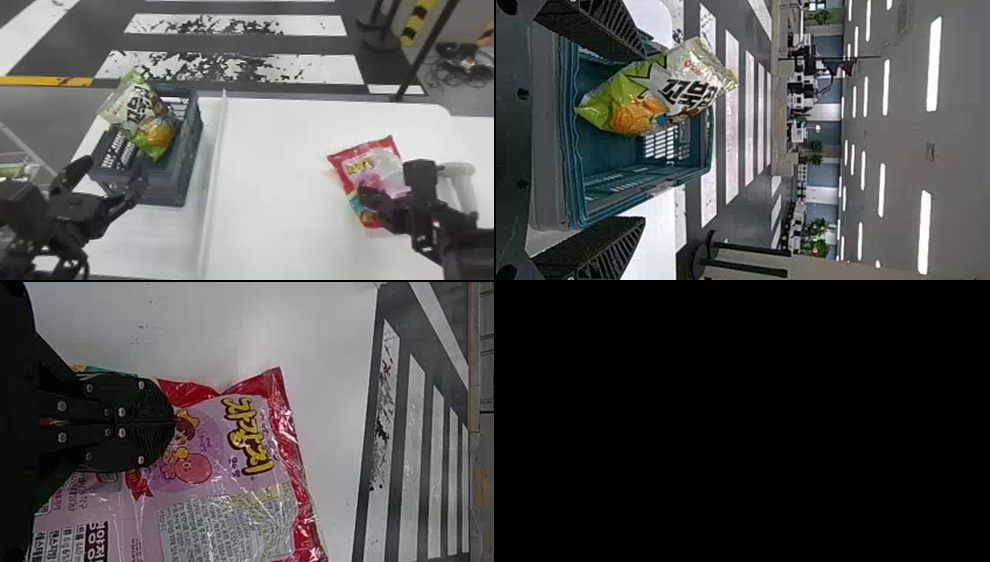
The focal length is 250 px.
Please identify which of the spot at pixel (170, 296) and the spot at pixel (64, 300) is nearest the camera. The spot at pixel (64, 300)
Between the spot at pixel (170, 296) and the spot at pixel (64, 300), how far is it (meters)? 0.081 m
